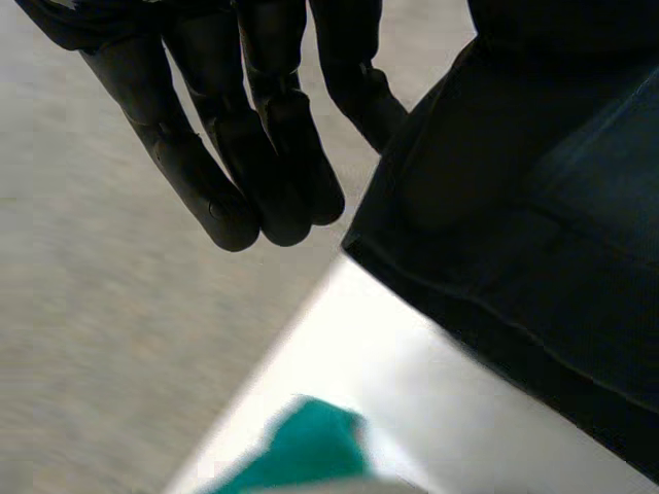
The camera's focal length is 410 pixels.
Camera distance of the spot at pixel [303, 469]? ~32.0 cm
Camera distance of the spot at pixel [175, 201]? ~51.9 cm
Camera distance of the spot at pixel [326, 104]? ~59.1 cm
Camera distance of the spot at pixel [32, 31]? ~46.0 cm
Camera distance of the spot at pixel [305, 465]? ~32.1 cm
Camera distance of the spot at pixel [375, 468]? ~29.7 cm
